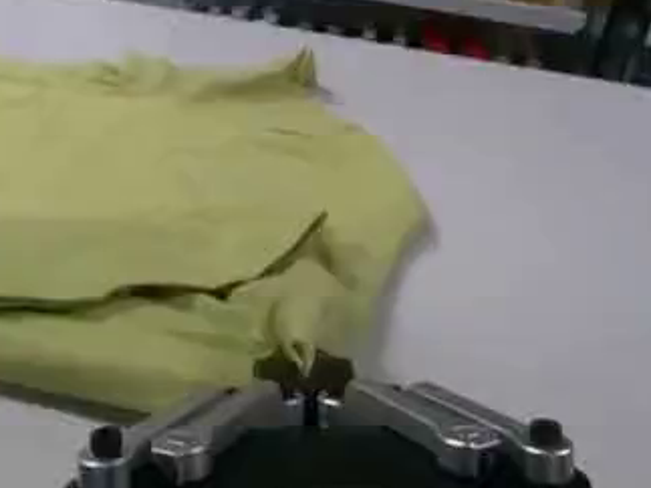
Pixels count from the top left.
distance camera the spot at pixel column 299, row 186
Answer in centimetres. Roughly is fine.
37 cm

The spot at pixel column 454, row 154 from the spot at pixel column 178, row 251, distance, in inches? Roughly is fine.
9 in

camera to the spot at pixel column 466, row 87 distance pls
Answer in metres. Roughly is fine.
0.57 m

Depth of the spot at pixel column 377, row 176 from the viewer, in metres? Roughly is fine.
0.39 m

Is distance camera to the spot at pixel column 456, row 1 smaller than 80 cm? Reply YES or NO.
NO

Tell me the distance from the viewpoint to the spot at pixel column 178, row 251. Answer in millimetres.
295 mm

